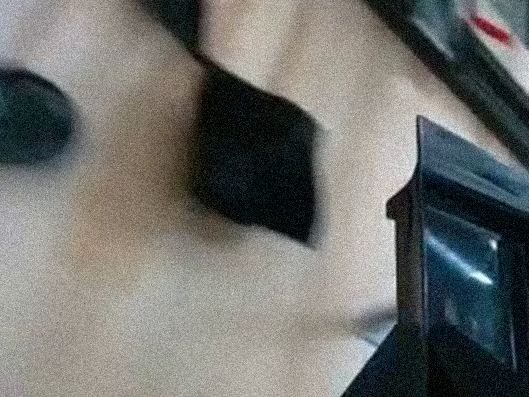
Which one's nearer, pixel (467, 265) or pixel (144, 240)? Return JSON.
{"estimate": "pixel (467, 265)"}

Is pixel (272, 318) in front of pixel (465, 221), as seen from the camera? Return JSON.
{"estimate": false}

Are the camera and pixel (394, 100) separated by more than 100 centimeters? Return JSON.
{"estimate": false}

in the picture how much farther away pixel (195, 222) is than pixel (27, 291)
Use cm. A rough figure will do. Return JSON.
{"estimate_cm": 7}

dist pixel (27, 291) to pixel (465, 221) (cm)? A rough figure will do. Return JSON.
{"estimate_cm": 21}

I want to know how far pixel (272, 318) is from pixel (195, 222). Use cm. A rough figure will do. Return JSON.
{"estimate_cm": 7}

